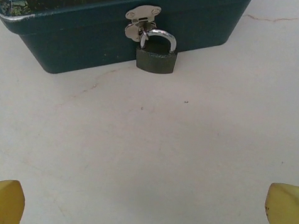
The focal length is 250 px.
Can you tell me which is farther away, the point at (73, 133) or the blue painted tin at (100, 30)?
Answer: the point at (73, 133)
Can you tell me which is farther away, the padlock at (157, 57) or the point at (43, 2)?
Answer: the padlock at (157, 57)
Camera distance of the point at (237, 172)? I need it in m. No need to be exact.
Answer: 0.19m
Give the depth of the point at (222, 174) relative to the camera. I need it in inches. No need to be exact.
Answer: 7in
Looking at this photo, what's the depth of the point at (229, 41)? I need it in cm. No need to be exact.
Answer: 23cm
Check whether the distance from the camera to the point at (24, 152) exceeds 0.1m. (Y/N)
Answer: Y
